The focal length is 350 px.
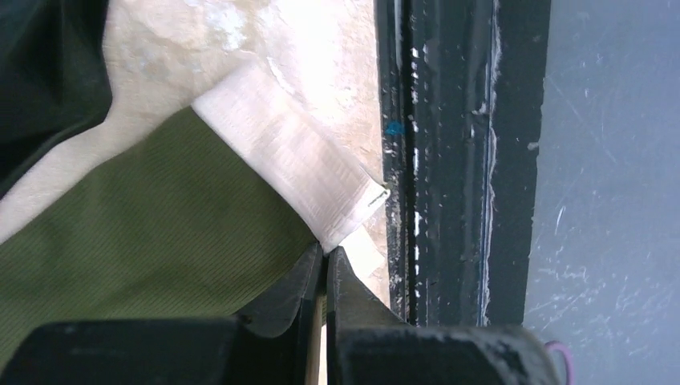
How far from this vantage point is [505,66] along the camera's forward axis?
24.1 cm

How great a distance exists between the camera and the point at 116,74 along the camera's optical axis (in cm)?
16.9

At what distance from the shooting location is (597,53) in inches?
10.62

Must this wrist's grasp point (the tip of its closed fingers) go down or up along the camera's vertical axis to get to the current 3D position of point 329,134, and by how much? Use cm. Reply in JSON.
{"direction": "up", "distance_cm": 5.0}

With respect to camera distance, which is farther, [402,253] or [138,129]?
[402,253]

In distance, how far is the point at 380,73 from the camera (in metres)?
0.219

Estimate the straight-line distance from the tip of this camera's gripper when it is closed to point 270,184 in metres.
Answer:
0.040

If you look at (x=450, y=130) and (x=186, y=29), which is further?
(x=450, y=130)

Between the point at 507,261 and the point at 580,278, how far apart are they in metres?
0.104

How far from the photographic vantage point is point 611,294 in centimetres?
35.4

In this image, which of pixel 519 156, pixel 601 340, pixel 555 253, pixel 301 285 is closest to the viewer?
pixel 301 285

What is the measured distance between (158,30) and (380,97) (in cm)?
12.9

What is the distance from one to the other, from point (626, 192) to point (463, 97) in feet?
0.700

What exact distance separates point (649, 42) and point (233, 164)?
0.351 m

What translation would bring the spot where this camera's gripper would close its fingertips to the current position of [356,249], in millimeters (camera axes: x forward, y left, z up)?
(91, -16, -14)

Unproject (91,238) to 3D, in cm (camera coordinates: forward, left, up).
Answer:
(17.3, 12.8, -2.3)

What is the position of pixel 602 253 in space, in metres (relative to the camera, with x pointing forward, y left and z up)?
(0.332, -0.251, -0.057)

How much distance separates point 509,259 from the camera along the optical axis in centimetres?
28.7

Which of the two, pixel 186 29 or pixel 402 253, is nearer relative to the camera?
pixel 186 29

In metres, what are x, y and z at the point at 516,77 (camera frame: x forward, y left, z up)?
(0.247, -0.124, 0.084)

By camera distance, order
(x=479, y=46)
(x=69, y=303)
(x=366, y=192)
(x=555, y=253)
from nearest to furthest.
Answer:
(x=366, y=192) < (x=69, y=303) < (x=479, y=46) < (x=555, y=253)

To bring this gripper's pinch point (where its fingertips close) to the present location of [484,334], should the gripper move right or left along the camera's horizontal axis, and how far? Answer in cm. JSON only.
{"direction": "right", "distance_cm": 2.1}

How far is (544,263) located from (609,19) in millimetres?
203

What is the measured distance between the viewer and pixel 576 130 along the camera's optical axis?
0.921ft

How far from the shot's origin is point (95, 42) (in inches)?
6.39

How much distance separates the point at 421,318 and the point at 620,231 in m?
0.226

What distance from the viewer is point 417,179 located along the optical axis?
0.243 metres
